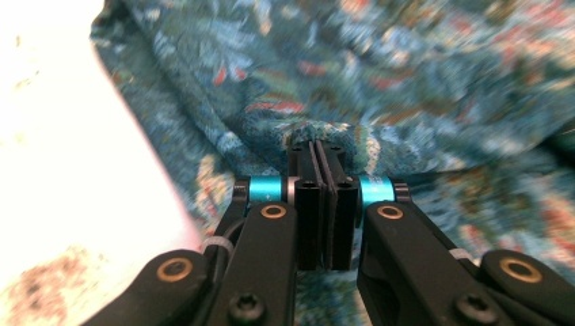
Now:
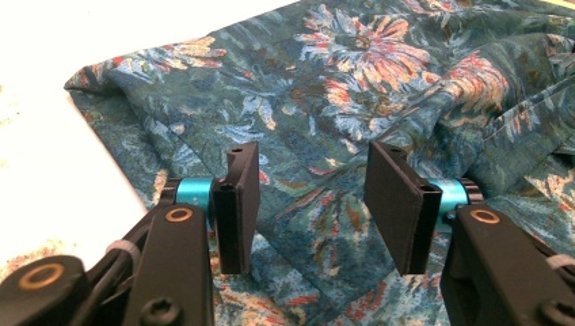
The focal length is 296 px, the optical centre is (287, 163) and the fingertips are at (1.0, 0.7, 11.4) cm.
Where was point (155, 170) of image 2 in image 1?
[199, 156]
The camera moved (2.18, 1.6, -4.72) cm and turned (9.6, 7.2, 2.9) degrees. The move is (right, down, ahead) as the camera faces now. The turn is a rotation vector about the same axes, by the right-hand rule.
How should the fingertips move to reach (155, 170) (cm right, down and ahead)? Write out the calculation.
In image 1: (199, 156)
Lens distortion: small
With the camera's turn undone = (199, 156) rotated by (-9.6, -7.2, -2.9) degrees = (156, 213)
Parallax in y = 213 - 170 = 43 px
Pixels from centre = 213 - 163 = 50 px
Depth = (focal length * move down - pixels from centre * move ahead) / parallax = (296 * 1.6 - 50 * (-4.72)) / 43 = (473.6 - (-236)) / 43 = 709.6 / 43 = 16.5 cm
Right of the camera = (x - centre x) * depth / focal length = (155 - 287) * 16.5 / 296 = -7.4 cm
Down from the camera = (y - centre y) * depth / focal length = (170 - 163) * 16.5 / 296 = 0.4 cm
Offset = (right, down, depth) - fingertips = (-7.4, 0.4, 16.5) - (1.0, 0.7, 11.4) = (-8.4, -0.3, 5.1) cm
Between the fingers? no
